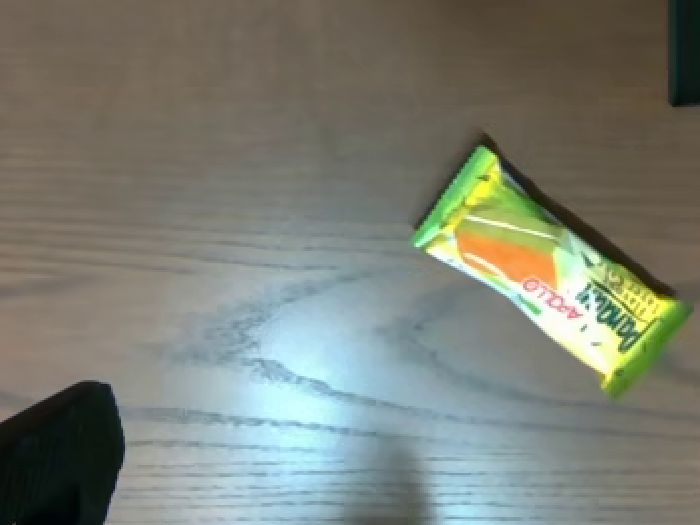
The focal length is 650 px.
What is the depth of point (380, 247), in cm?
32.1
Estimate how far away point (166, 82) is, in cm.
31.6
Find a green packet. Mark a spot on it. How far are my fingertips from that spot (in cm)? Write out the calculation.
Where the fingertips would meet: pixel (405, 419), depth ≈ 9.5 cm
Green packet: pixel (490, 231), depth ≈ 30.0 cm
Ahead = object depth - fingertip depth = 30.0 - 9.5 = 20.5 cm
Right of the fingertips ≈ 3.7 cm
Down from the fingertips ≈ -1.5 cm
Straight-line distance = √(ahead² + right² + down²) = √(20.5² + 3.7² + (-1.5)²) = 20.9 cm
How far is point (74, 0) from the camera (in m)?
0.313
